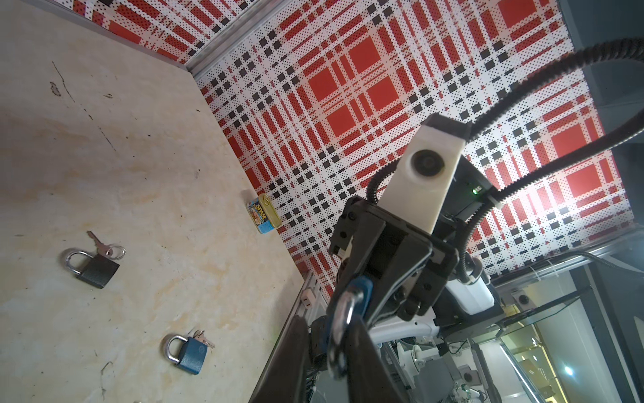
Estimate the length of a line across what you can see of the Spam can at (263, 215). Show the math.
True size: about 9.4 cm
Opposite edges: (255, 198), (271, 230)
Apparent size = sqrt((271 - 255)^2 + (230 - 198)^2) = 36 px
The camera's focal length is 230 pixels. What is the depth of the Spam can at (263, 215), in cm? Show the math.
Distance from the camera = focal length * true size / apparent size = 230 * 9.4 / 36 = 60.1 cm
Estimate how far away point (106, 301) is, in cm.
28.3
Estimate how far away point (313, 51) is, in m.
0.676
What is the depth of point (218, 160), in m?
0.615
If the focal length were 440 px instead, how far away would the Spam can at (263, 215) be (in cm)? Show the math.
Distance from the camera = focal length * true size / apparent size = 440 * 9.4 / 36 = 114.9 cm
